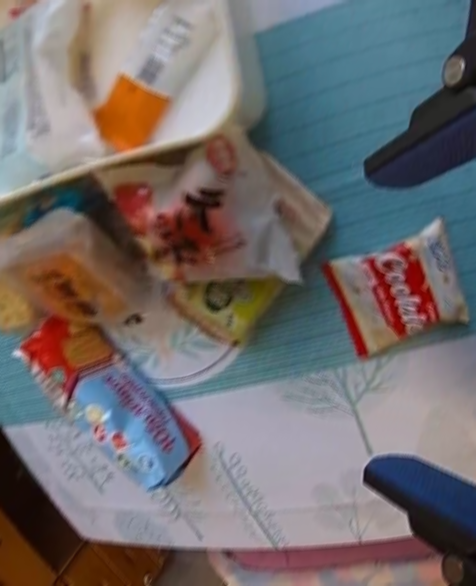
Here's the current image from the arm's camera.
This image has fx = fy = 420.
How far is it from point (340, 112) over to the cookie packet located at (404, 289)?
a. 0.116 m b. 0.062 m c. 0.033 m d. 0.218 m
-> a
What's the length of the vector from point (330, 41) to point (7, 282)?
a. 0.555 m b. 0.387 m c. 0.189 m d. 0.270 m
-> d
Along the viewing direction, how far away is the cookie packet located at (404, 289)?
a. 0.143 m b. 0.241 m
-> b
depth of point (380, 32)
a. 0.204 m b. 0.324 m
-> a
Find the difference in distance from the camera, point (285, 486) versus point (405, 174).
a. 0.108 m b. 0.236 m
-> b
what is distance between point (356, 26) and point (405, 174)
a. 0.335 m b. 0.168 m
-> b
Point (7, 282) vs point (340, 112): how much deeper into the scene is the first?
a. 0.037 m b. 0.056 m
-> a
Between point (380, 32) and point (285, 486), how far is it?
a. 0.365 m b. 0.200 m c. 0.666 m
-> a
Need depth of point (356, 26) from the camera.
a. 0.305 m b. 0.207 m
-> b
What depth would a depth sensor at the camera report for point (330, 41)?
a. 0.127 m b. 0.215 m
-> b
